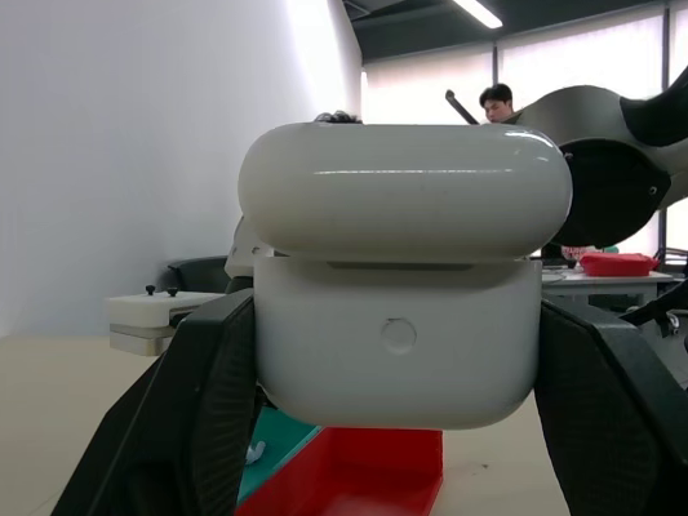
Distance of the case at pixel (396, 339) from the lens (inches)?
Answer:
That's 3.4 inches.
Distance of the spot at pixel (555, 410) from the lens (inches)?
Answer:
That's 3.3 inches.
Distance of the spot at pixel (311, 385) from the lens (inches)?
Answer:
That's 3.4 inches.
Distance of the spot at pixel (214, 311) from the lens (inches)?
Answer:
That's 3.3 inches.
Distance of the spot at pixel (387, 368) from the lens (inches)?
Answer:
That's 3.4 inches.
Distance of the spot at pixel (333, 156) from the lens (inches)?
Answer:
That's 3.1 inches.
